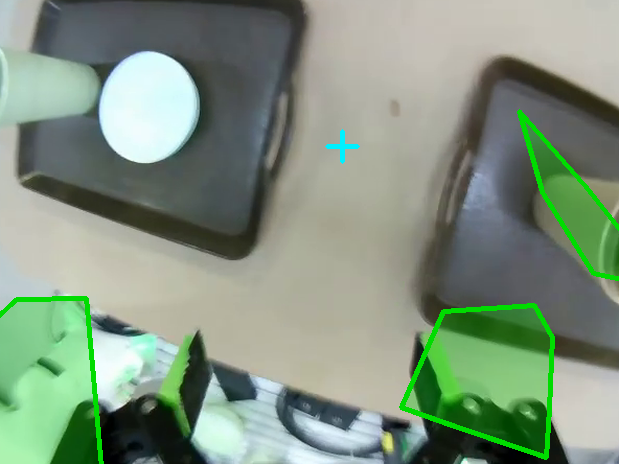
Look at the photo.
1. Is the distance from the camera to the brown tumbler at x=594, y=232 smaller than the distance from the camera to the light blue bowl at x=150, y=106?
yes
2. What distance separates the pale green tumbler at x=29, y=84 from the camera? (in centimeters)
27.7 cm
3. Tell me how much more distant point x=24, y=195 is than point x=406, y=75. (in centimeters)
12.5 cm
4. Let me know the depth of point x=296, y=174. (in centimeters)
39.3 cm
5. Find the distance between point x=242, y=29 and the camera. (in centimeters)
35.8 cm
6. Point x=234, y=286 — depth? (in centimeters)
44.0 cm
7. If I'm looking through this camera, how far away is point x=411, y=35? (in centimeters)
33.4 cm
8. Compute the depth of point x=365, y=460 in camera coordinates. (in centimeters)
65.6 cm
